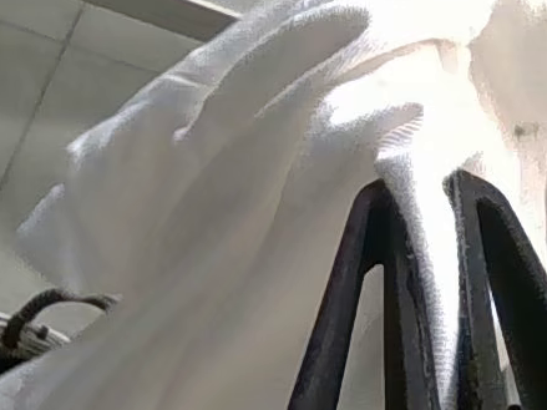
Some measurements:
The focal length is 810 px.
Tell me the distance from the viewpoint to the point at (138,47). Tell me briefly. 154 cm from the camera.
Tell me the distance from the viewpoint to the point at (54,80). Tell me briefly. 140 cm from the camera.
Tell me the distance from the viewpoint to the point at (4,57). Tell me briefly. 140 cm from the camera.
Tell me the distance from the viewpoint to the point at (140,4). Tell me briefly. 159 cm from the camera.
